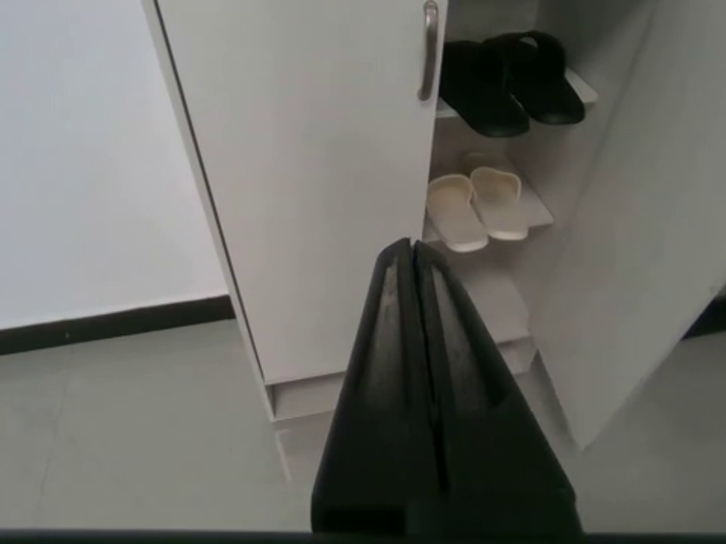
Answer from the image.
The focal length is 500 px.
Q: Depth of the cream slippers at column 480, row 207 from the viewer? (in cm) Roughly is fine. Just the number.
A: 78
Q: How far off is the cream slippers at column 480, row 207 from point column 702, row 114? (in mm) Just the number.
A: 331
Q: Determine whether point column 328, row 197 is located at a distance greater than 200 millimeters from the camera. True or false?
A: true
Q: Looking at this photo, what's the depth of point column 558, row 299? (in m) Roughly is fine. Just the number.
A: 0.82
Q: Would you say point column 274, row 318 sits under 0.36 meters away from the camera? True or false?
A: false
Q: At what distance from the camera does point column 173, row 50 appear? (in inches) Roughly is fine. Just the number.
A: 16
